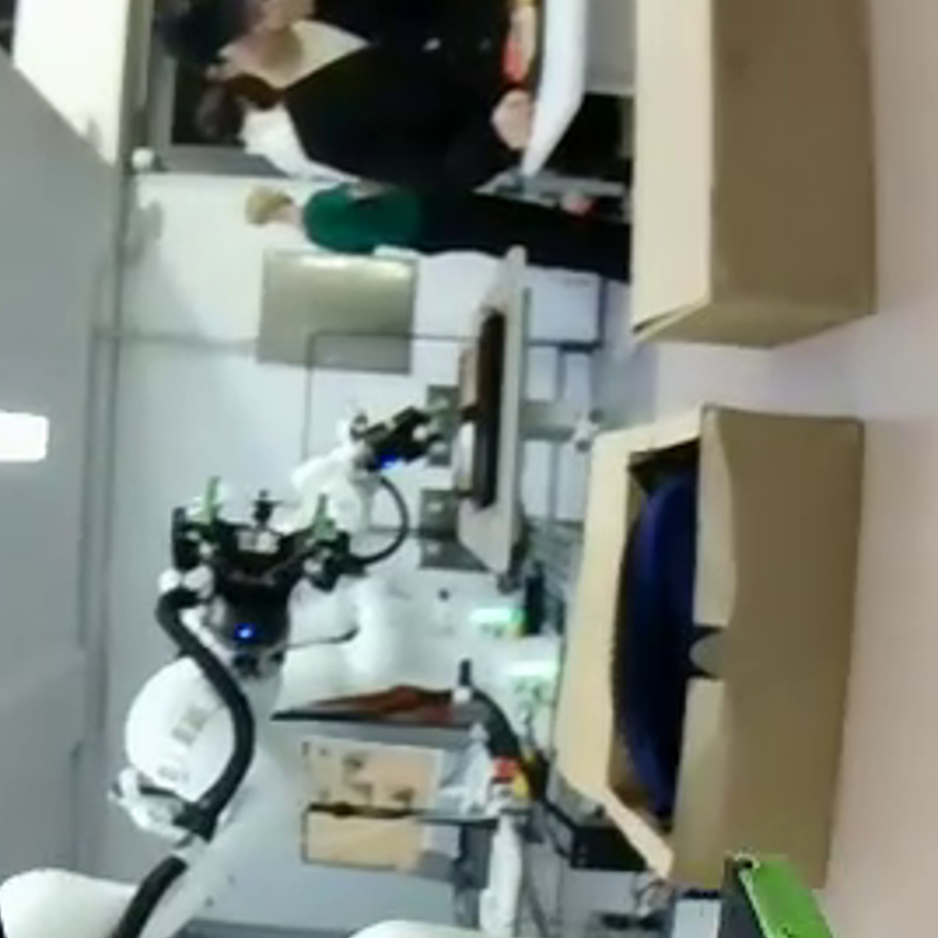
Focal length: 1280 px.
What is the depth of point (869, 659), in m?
0.569
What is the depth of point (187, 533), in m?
1.060
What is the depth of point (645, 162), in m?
0.706
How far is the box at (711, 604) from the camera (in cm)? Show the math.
True size ≈ 23.5 cm
Endpoints: (683, 882), (732, 412)
Size in pixels = √((732 - 683)² + (882 - 412)²) = 473 px
Distance = focal length × true size / size in pixels = 1280 × 23.5 / 473 = 63.6 cm
